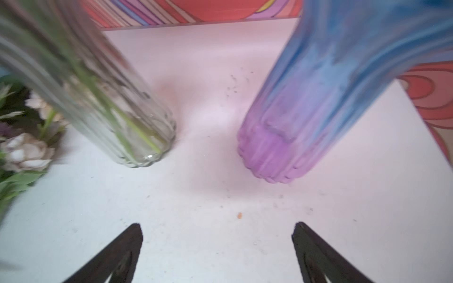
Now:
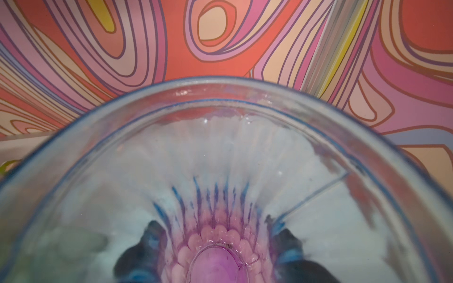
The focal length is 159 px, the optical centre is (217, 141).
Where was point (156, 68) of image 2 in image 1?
out of view
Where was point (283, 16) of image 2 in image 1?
out of view
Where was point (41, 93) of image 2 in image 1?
out of view
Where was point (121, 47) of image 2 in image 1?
out of view
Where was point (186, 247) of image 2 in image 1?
moved
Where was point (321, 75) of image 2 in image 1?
out of view
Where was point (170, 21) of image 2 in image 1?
out of view
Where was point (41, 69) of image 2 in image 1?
out of view
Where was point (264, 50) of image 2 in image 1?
out of view
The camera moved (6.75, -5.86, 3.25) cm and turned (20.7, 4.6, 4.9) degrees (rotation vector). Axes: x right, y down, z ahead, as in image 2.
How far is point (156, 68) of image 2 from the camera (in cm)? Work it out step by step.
In image 1: out of view, so can't triangulate
Estimated depth: about 35.2 cm
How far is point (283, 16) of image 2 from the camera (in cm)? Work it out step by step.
In image 1: out of view, so can't triangulate
Estimated depth: about 32.4 cm
